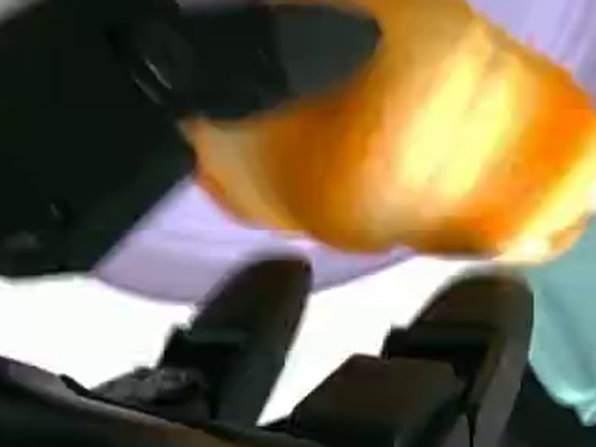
<question>What's the camera depth reading for the spot at (108, 327)? Report lengths in centimetres. A rough figure will do. Return JSON.</question>
<answer>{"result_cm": 29}</answer>
<question>Quick one: depth of the spot at (346, 264)? Report lengths in centimetres. A rough figure will do. Return JSON.</question>
<answer>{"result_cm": 29}</answer>
<question>please estimate depth for the spot at (549, 413)
Report lengths in centimetres. A rough figure will do. Return JSON.</question>
<answer>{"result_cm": 79}</answer>
<question>Is the spot at (532, 413) nearer the camera than the spot at (142, 295), or is it the reverse? Return JSON.</question>
<answer>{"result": "spot at (142, 295)"}</answer>
<question>From the camera, how far is the spot at (206, 227)? Report lengths in centimetres. A rough figure will do. Return JSON.</question>
<answer>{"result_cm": 25}</answer>
<question>How far is the spot at (549, 413) away from the spot at (108, 327)? Report lengths in centimetres. A rough figure will do. Return JSON.</question>
<answer>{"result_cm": 63}</answer>
